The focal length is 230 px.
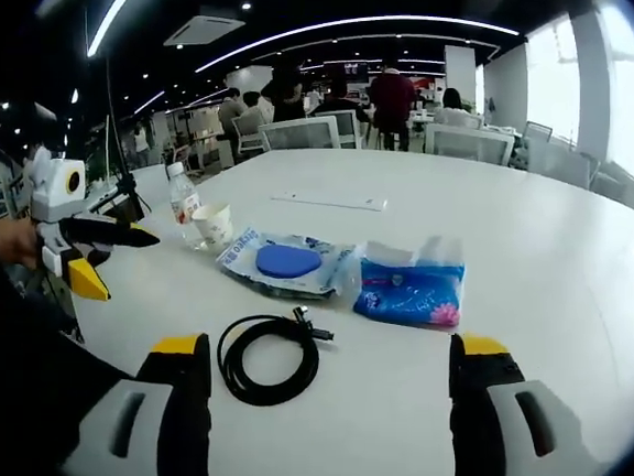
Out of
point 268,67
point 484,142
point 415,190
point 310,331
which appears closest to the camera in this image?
point 310,331

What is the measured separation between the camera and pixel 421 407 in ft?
0.546

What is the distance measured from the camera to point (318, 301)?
30.8 centimetres

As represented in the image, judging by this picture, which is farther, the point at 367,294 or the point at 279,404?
the point at 367,294

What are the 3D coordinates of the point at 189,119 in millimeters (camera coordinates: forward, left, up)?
(4394, 3043, 2770)

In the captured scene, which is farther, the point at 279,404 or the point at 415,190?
the point at 415,190

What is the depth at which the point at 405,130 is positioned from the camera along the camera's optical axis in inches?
98.09

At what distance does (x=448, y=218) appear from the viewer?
446 millimetres

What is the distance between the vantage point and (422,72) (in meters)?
4.191

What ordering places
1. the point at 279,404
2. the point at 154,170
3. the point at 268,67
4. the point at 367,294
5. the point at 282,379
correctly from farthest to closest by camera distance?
1. the point at 268,67
2. the point at 154,170
3. the point at 367,294
4. the point at 282,379
5. the point at 279,404

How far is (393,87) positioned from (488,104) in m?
3.869

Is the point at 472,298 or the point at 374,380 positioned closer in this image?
the point at 374,380

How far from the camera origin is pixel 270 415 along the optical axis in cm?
17.9

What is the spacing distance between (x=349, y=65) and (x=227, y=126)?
7.166 feet

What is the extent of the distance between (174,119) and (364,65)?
4370 millimetres

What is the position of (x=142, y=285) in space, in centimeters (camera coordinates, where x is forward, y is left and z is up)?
(35.8, 34.5, -9.7)

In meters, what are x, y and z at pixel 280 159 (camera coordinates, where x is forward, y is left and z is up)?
(1.051, 0.176, 0.372)

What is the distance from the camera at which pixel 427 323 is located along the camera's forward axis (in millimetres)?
251

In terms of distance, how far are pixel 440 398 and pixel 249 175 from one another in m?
0.900

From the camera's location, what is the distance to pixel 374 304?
27.2 cm

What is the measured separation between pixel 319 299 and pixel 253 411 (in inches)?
6.81

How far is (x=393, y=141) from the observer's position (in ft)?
8.719

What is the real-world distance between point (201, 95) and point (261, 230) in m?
6.268
